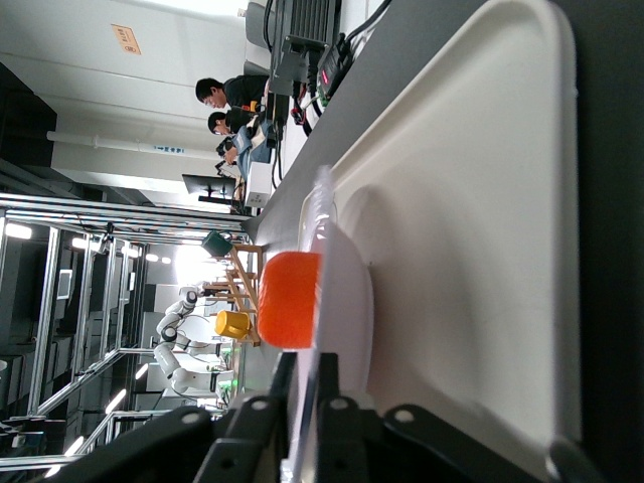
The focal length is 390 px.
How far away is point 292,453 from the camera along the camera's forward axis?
133 millimetres

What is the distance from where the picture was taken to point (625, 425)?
87 millimetres

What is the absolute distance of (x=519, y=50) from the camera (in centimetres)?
12.7

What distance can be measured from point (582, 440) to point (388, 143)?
0.175m

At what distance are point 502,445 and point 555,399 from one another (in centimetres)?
3.9

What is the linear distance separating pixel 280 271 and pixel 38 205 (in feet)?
5.212

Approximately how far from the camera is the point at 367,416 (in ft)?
0.390

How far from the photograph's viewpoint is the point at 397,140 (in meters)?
0.218

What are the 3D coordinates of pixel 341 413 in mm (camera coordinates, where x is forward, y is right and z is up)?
(113, 5, -50)

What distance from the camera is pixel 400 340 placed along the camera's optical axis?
19.4 centimetres

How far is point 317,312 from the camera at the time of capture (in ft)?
0.518

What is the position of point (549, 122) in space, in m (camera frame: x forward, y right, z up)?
(0.101, 0.059, 0.032)

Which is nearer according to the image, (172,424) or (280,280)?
(172,424)

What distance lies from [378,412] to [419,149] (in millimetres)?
141

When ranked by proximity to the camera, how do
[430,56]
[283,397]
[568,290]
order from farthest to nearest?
1. [430,56]
2. [283,397]
3. [568,290]

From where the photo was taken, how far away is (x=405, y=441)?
0.101 m

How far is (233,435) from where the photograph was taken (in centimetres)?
10.0

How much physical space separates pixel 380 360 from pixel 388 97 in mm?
162

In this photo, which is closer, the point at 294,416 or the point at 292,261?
the point at 294,416

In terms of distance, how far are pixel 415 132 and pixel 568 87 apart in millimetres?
102

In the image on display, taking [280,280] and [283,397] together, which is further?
[280,280]

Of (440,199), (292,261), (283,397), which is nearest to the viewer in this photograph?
(283,397)

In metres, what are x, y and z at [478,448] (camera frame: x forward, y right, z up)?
(0.096, 0.038, -0.051)
